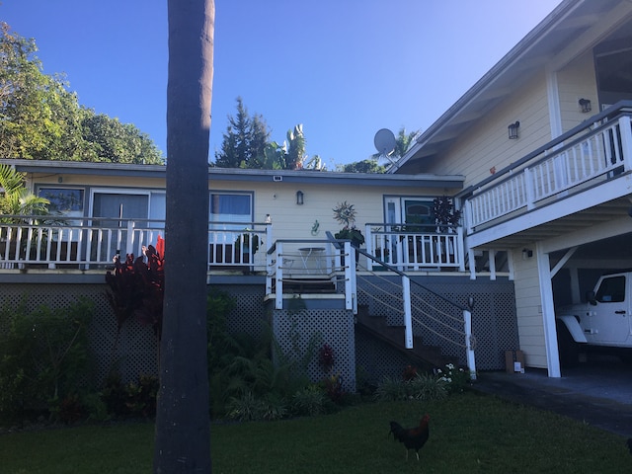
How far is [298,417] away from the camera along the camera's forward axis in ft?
23.3

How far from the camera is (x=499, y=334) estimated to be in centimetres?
1035

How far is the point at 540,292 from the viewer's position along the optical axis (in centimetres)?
965

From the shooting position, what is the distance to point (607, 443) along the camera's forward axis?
16.3 ft

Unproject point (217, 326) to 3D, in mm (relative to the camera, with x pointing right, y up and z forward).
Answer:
(-1590, -1446, 8070)

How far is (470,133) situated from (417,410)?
26.9ft

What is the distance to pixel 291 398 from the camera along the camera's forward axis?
24.0 feet

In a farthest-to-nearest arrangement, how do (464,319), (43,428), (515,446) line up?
1. (464,319)
2. (43,428)
3. (515,446)

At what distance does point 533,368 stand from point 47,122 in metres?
18.4

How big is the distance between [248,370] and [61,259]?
4342 mm

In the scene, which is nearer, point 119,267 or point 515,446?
point 515,446

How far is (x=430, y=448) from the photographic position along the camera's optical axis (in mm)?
5172

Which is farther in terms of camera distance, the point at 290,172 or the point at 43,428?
the point at 290,172

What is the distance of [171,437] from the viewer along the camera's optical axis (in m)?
2.85

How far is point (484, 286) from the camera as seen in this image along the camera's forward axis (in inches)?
414

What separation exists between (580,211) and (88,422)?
798cm

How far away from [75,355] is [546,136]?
362 inches

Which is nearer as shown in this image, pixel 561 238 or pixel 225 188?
pixel 561 238

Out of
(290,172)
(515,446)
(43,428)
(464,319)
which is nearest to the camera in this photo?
(515,446)

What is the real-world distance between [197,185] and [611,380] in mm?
8376

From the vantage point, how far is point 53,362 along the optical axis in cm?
733

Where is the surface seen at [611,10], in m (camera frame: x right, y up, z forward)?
(4.93, 3.78, 8.32)

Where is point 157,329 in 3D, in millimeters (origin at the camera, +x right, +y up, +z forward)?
(-2541, -1480, 7996)
